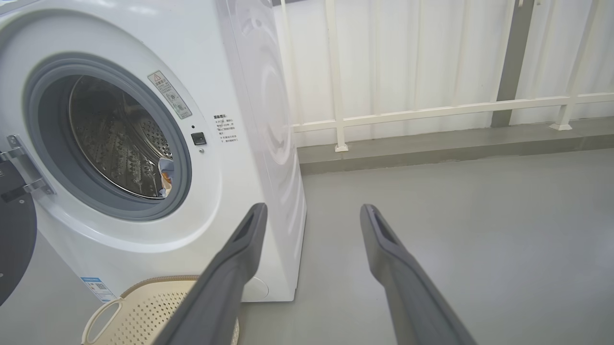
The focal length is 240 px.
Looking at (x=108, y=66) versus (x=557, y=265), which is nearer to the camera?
(x=108, y=66)

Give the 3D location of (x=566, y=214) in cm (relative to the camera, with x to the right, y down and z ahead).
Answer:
(89.8, 8.2, 75.7)

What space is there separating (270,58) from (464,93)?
3.854 feet

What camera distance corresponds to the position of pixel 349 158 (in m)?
1.25

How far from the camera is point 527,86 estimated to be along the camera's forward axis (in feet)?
3.88

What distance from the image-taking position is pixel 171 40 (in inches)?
12.98

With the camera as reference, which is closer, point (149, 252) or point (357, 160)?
point (149, 252)

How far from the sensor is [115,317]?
1.737ft

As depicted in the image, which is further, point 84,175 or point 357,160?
point 357,160

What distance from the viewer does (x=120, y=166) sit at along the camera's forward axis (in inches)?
28.32

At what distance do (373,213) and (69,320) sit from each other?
39.67 inches

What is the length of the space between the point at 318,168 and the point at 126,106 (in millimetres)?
862

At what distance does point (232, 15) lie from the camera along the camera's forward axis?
0.37 meters

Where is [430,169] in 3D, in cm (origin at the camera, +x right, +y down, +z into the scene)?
(63.1, -10.6, 117.1)

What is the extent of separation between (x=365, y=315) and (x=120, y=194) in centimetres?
67.2

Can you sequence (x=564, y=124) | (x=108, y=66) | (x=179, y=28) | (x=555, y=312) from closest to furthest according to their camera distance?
1. (x=179, y=28)
2. (x=108, y=66)
3. (x=555, y=312)
4. (x=564, y=124)

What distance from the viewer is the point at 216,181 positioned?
460mm

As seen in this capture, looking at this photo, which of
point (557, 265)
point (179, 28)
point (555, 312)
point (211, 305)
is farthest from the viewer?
point (557, 265)

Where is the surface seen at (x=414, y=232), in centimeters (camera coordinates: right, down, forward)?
(37.6, 14.4, 79.9)

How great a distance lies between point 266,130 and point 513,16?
1399 millimetres

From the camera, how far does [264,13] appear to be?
0.55 m

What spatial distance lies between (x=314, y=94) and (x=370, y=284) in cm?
107.3

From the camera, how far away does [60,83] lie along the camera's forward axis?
1.389 ft
